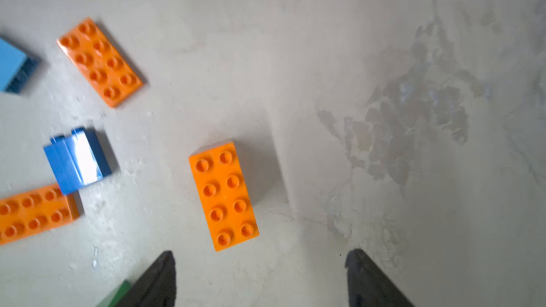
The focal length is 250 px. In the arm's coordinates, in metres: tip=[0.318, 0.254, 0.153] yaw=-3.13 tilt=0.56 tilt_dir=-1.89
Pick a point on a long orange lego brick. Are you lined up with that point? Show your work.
Long orange lego brick: at (85, 44)
Where the gripper would land: (239, 211)
Gap right in the image: about -0.123 m
Gap up in the image: about 0.118 m
Image right, in the arm's axes = (cos(yaw), sin(yaw)) = (cos(-3.13), sin(-3.13)) = (-1.000, -0.012)
Image up, in the arm's axes = (-sin(yaw), cos(yaw)) = (0.012, -1.000)
Move = gap right * image right + gap up * image up = -0.123 * (-1.000, -0.012) + 0.118 * (0.012, -1.000) = (0.124, -0.117) m
Target = tip + move = (0.318, 0.254) + (0.124, -0.117) = (0.442, 0.137) m
Distance to move = sqrt(0.124^2 + (-0.117)^2) = 0.170 m
Lined up (within 0.02 m)? 0.170 >= 0.02, so no
